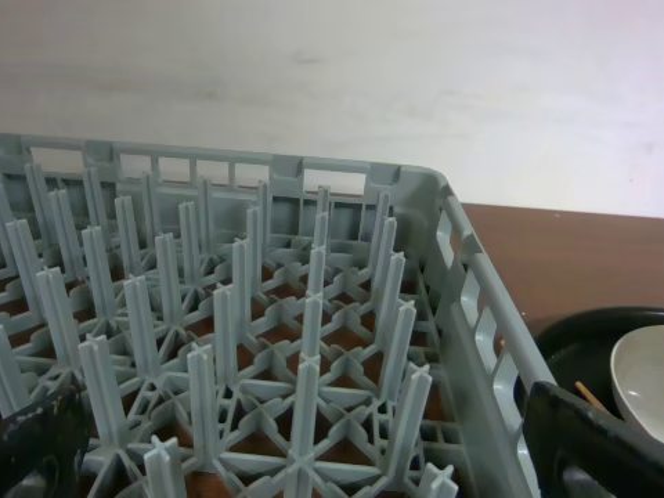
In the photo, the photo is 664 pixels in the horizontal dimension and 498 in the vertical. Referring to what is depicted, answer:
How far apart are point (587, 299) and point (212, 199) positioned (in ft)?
1.249

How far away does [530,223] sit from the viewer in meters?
0.601

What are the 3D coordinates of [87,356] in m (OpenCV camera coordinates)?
(-0.118, 0.052, 0.210)

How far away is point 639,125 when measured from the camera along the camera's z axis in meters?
0.590

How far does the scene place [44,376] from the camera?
283 mm

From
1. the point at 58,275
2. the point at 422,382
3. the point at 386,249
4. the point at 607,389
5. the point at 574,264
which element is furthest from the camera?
the point at 574,264

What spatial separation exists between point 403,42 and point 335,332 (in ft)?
1.202

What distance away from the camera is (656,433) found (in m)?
0.298

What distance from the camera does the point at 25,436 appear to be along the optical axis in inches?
2.84

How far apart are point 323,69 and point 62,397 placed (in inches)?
20.70

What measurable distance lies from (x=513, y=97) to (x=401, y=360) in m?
0.425

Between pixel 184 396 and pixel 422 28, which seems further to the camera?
pixel 422 28

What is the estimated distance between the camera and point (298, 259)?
44.6cm

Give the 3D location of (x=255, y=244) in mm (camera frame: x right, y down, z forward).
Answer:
(-66, -4, 381)

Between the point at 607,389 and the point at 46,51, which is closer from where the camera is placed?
the point at 607,389

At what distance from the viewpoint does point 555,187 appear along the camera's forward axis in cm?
62.9

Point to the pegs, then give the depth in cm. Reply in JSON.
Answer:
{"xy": [226, 331], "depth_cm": 27.4}

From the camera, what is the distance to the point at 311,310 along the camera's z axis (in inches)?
10.70
